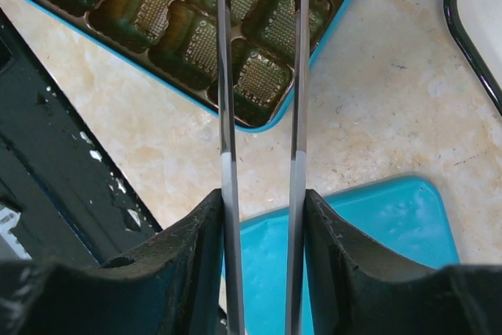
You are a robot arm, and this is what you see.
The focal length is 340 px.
Is 300 mm more than the distance from the fingertips to the box at pixel (138, 14)?
a. No
b. Yes
b. Yes
